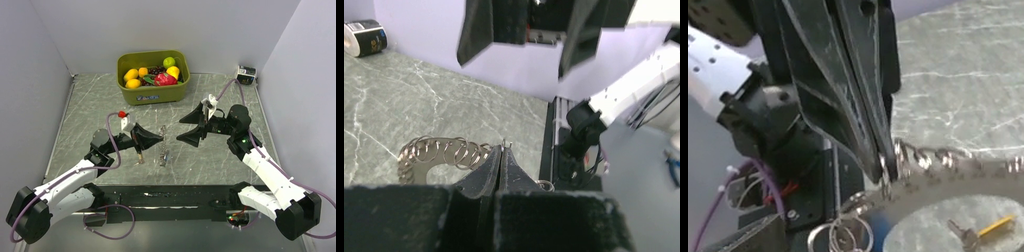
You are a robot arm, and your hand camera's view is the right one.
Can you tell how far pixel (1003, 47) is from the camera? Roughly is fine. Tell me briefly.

Estimated at 647 millimetres.

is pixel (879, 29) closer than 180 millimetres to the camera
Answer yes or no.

no

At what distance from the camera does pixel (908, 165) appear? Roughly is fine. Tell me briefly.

It's about 213 millimetres away.

